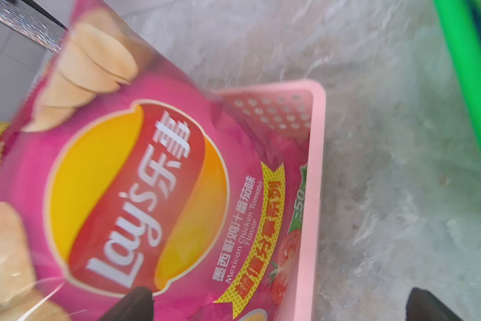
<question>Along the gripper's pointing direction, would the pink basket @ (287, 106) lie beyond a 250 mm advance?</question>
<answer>no</answer>
